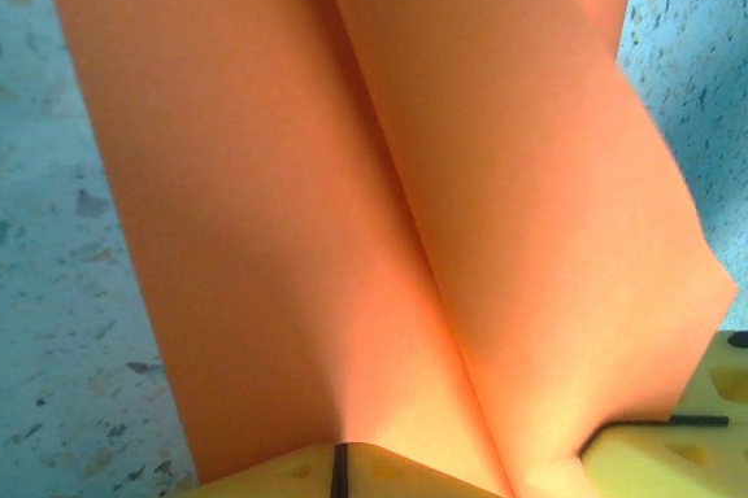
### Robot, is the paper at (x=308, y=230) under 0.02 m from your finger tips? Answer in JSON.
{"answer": false}

